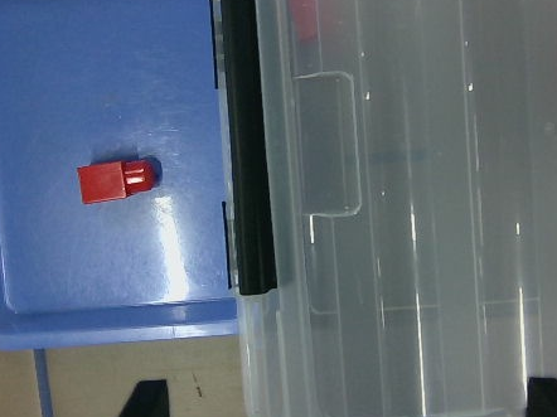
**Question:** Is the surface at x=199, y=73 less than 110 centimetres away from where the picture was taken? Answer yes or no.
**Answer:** yes

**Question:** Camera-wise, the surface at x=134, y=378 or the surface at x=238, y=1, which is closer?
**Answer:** the surface at x=238, y=1

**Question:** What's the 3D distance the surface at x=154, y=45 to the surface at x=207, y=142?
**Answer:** 9.6 centimetres

